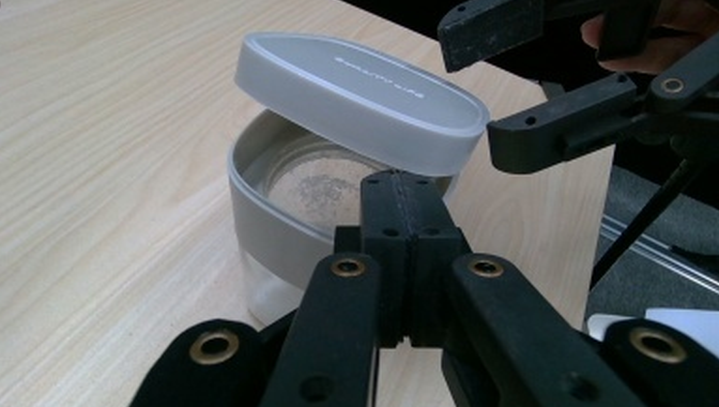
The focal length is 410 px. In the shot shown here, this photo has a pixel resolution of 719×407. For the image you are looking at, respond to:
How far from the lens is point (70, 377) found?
0.583 feet

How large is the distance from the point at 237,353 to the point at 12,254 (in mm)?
219

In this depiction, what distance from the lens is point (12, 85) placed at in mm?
284

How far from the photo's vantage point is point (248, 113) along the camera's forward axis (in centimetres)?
30.4

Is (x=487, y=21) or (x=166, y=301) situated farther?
(x=166, y=301)

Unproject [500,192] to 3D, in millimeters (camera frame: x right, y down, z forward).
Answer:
(102, -8, 293)

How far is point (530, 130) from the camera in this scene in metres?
0.115

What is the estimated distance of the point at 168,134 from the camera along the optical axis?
278mm

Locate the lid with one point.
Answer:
(353,85)

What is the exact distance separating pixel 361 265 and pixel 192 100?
0.897 ft

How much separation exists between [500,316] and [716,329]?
1.085m

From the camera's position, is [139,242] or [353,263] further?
[139,242]

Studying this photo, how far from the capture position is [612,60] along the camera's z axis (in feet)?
0.591

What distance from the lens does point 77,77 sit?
299mm

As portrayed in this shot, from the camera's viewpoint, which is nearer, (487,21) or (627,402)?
(627,402)

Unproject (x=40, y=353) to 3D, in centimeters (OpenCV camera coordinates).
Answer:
(-14.2, 6.7, 18.2)

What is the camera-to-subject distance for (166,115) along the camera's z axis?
290 mm
